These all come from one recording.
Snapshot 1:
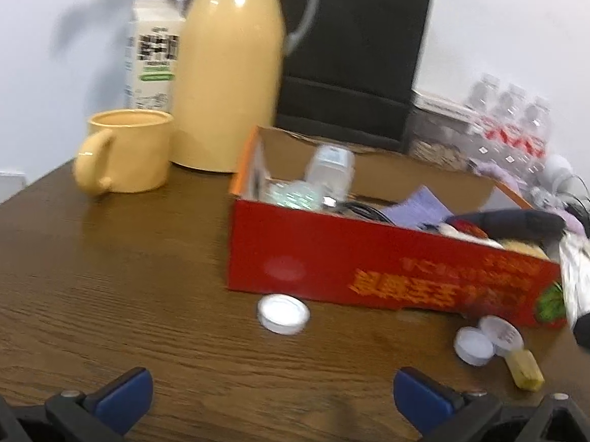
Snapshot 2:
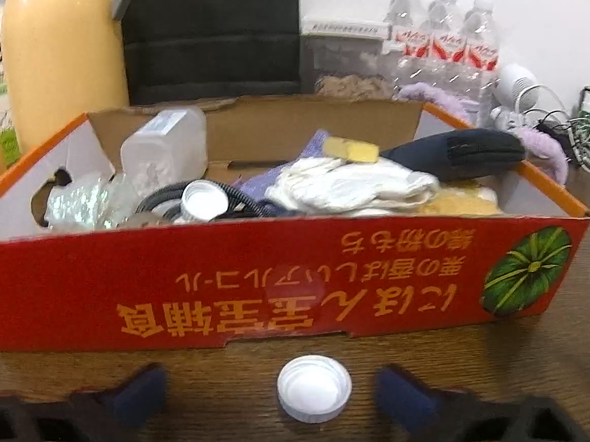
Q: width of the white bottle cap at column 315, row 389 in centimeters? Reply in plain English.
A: The physical width of the white bottle cap at column 315, row 389 comes out to 3.0 cm.
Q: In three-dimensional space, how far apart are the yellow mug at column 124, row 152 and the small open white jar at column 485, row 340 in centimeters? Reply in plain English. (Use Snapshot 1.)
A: The estimated distance from the small open white jar at column 485, row 340 to the yellow mug at column 124, row 152 is 36.7 cm.
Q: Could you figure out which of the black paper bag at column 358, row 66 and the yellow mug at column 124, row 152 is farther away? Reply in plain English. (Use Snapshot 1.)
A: Out of the black paper bag at column 358, row 66 and the yellow mug at column 124, row 152, the one further from the camera is the black paper bag.
